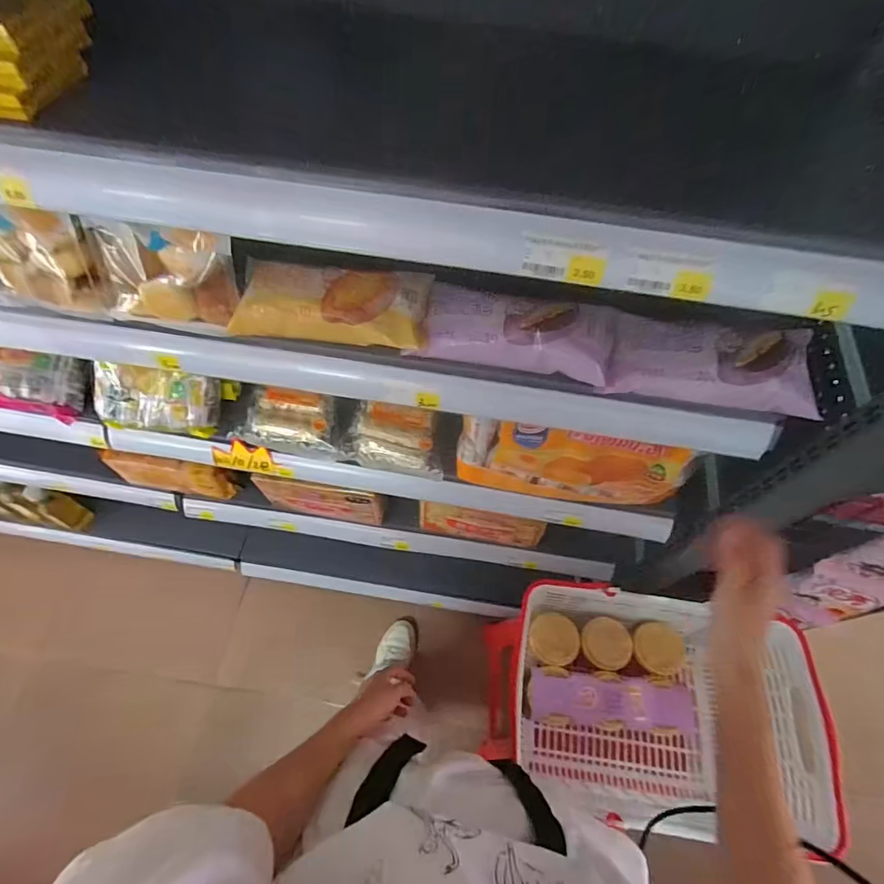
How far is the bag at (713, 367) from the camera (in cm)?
47.7
